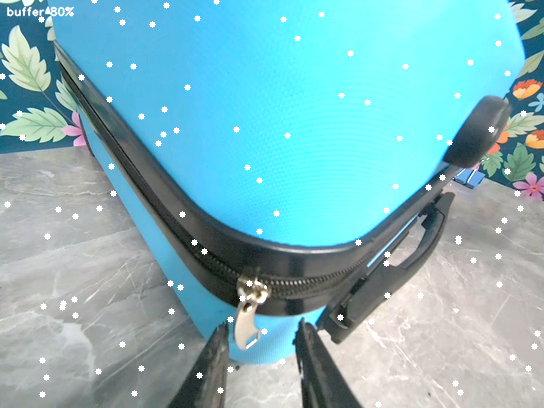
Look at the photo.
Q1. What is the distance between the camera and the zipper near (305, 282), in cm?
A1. 9.2 cm

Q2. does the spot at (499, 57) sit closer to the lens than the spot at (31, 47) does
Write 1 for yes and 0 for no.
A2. 1

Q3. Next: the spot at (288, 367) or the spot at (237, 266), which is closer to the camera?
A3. the spot at (237, 266)

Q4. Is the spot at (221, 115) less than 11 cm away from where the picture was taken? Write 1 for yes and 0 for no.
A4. 1

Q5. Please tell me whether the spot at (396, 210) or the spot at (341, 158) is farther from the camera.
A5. the spot at (396, 210)

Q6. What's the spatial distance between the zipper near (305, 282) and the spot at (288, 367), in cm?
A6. 10.3 cm

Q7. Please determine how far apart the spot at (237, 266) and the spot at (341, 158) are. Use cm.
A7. 5.2 cm

